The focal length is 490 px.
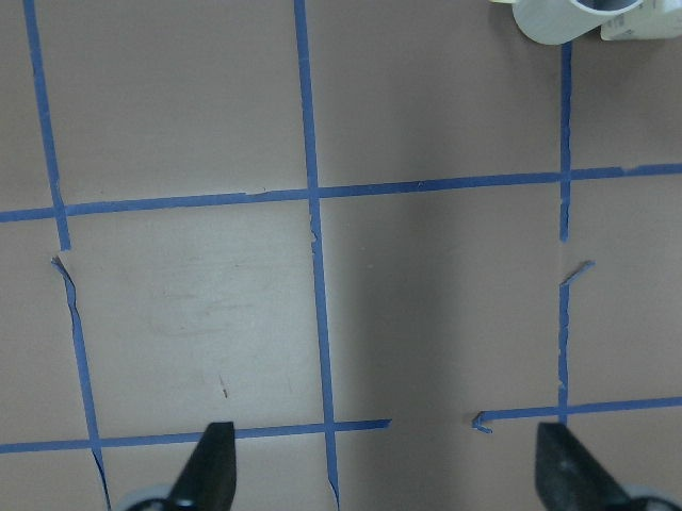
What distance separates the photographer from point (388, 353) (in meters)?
0.497

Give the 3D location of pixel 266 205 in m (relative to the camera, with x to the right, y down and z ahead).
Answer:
(-0.075, -0.047, 0.471)

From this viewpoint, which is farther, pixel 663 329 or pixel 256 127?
pixel 663 329

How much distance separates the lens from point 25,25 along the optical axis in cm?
43.9

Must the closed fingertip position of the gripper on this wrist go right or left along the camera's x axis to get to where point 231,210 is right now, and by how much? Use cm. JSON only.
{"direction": "left", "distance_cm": 12.1}

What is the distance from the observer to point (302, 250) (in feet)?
1.570

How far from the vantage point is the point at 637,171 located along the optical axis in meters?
0.471

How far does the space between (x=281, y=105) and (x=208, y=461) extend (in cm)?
38.5

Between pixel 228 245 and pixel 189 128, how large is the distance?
115mm

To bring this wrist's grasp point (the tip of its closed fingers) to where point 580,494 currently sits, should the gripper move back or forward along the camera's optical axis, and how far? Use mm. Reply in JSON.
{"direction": "back", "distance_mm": 43}

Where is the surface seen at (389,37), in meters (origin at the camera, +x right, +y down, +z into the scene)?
(0.040, -0.197, 0.447)

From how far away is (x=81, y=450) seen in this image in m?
0.508

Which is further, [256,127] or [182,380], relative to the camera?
[182,380]

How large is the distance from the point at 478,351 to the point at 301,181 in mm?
246

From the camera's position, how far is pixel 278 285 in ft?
1.587

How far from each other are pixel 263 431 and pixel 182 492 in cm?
42.1

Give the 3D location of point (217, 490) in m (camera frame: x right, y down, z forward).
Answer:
(-0.033, 0.061, 0.126)

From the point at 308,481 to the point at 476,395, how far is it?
0.198 meters

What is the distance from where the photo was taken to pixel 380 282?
0.485m

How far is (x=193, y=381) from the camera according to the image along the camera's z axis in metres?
0.498

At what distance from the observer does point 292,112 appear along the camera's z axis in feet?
1.498

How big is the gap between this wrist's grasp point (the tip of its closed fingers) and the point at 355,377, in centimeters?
34.7

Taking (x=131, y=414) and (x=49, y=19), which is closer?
(x=49, y=19)

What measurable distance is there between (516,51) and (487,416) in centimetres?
35.9

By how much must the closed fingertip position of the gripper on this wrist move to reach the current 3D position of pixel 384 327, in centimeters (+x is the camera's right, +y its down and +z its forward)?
(2.7, 1.4, 33.2)
